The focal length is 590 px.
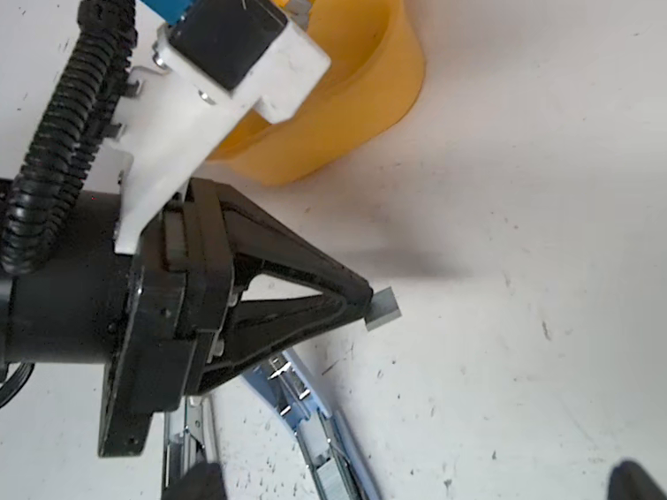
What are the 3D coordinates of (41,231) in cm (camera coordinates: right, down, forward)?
(-8.3, -0.7, 18.8)

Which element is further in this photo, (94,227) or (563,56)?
(563,56)

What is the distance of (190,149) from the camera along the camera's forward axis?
0.656 ft

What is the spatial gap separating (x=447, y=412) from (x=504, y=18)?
22.2 centimetres

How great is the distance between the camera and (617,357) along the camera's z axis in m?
0.265

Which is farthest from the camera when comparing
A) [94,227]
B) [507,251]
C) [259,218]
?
[507,251]

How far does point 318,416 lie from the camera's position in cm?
32.1

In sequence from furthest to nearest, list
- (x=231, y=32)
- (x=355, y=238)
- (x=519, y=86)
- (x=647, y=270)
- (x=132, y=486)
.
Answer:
(x=132, y=486), (x=355, y=238), (x=519, y=86), (x=647, y=270), (x=231, y=32)

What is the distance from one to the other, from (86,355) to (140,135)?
0.235 feet

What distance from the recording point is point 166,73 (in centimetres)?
20.1

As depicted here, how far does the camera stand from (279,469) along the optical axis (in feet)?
1.124

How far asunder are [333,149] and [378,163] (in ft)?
0.096

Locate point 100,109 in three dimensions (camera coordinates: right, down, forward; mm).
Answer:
(-70, -42, 190)

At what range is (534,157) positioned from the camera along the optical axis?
315mm

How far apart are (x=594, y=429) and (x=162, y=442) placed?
0.819 ft

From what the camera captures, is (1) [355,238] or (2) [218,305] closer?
(2) [218,305]

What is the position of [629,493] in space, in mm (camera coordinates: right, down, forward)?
(43, 32, 87)

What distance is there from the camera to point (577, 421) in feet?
0.879

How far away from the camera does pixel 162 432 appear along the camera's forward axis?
394 mm

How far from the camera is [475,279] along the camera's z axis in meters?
0.314

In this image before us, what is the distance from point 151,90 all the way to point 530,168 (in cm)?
20.3

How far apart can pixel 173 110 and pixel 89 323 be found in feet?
0.229

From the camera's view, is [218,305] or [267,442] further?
[267,442]
